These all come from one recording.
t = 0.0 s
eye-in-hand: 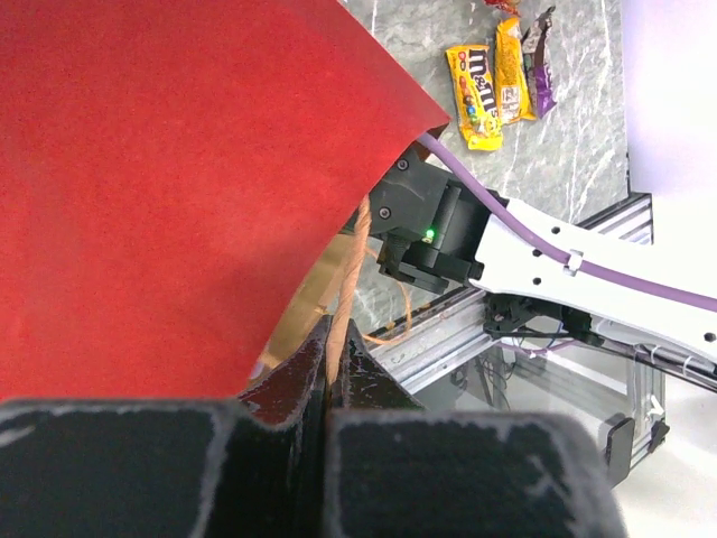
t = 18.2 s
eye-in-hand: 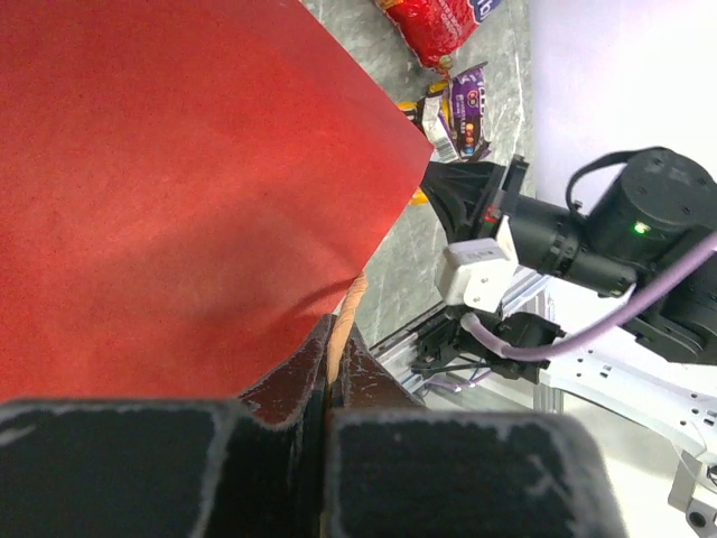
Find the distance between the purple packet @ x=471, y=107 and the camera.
51.1 centimetres

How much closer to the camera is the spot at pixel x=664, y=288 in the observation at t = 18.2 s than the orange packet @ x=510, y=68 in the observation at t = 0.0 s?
20.6 centimetres

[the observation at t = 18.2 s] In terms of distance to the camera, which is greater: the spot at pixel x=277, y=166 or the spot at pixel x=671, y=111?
the spot at pixel x=671, y=111

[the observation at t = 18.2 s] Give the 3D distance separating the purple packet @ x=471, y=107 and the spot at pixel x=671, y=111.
32.4 centimetres

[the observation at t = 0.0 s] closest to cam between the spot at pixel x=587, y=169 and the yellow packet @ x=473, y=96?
the yellow packet @ x=473, y=96

